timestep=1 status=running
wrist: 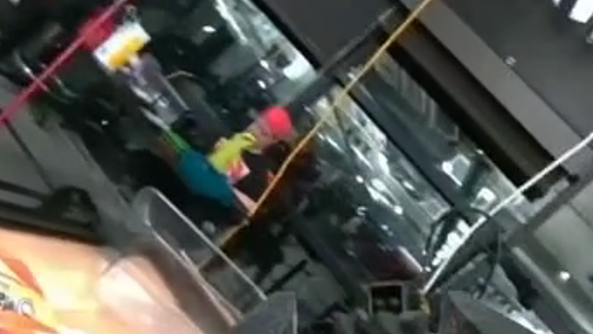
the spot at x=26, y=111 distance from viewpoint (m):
3.29
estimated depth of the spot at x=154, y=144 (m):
2.04
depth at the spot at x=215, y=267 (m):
0.75
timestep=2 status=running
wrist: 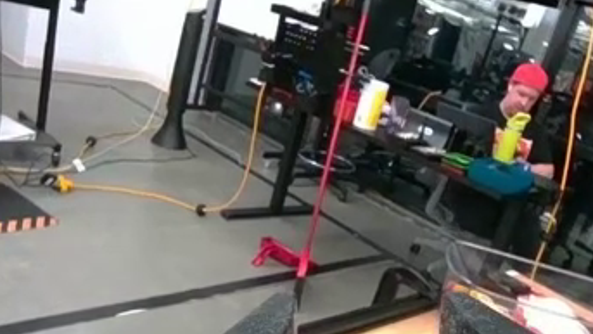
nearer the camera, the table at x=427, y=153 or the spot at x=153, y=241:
table at x=427, y=153
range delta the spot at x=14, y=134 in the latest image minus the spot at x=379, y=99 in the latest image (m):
0.55
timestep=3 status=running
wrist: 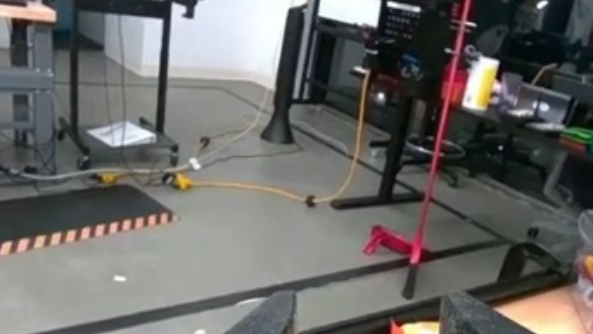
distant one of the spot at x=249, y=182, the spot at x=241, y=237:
spot at x=249, y=182
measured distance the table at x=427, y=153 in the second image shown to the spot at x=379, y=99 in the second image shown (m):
0.36
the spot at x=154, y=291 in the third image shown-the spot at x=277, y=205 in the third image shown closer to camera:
spot at x=154, y=291 in the third image shown
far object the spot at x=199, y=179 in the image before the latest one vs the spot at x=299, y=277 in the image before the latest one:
spot at x=199, y=179 in the image before the latest one
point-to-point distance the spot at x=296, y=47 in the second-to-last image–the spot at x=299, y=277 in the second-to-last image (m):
1.00
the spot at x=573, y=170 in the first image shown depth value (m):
2.88
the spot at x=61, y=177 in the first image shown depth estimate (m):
3.02
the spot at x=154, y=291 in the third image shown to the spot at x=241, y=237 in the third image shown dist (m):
0.57
